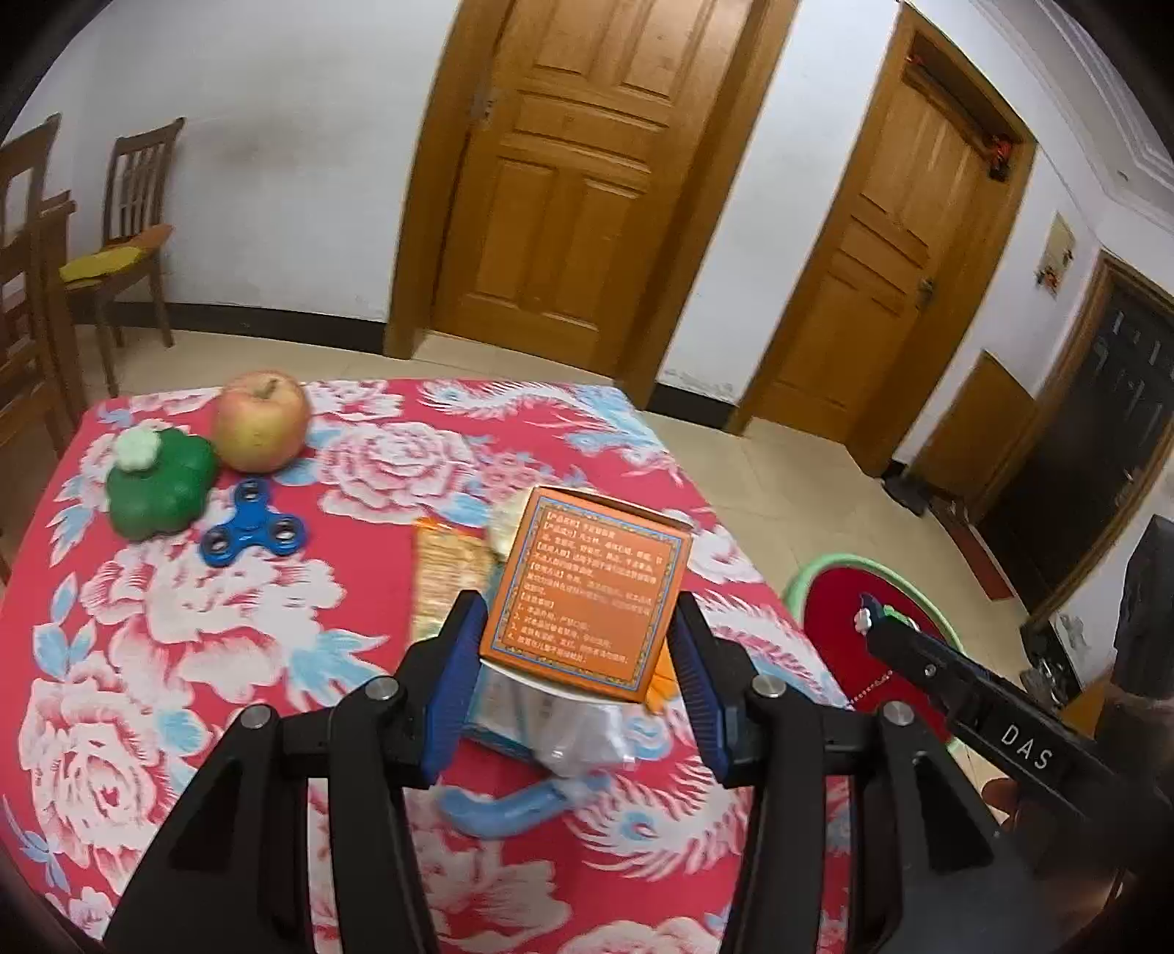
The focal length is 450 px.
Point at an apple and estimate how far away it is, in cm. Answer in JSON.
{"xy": [263, 409], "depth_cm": 22.3}
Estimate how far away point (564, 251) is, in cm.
150.7
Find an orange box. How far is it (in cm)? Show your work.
Location: (580, 614)
Edge pixels: (557, 685), (618, 501)
Size in pixels = √((618 - 557)² + (685 - 501)²) = 194 px
True size ≈ 4.9 cm
Depth = focal length · true size / size in pixels = 450 · 4.9 / 194 = 11.4 cm
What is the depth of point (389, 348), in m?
1.465
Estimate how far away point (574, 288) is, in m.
1.597
